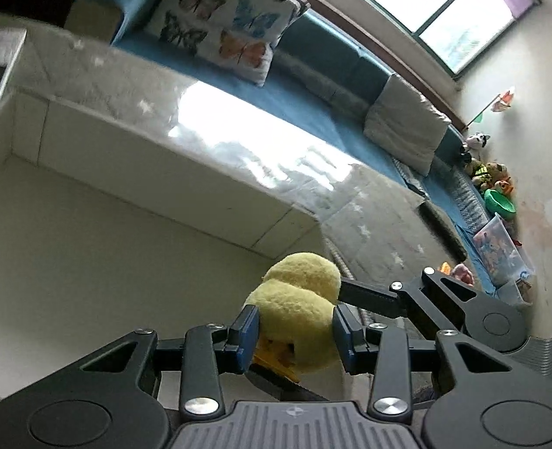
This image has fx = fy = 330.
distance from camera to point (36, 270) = 17.1 cm
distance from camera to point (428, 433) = 4.7 cm
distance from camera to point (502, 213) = 176.6 cm
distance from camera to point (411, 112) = 179.1 cm
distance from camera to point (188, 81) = 42.4 cm
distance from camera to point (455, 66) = 239.4 cm
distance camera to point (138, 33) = 108.2 cm
